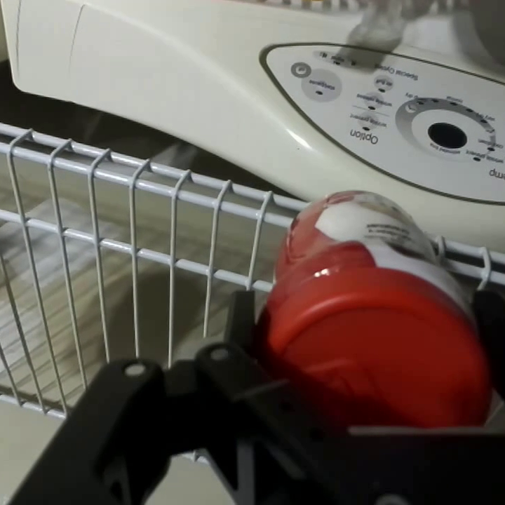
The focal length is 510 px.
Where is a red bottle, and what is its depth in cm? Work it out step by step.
Location: (368, 339)
Edge pixels: (264, 309), (469, 309)
Size in pixels = 469 - 264 = 205 px
Real size ≈ 5.4 cm
Depth = focal length * real size / size in pixels = 510 * 5.4 / 205 = 13.4 cm
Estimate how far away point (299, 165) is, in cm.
44.8
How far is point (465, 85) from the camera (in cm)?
47.0
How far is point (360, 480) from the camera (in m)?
0.074
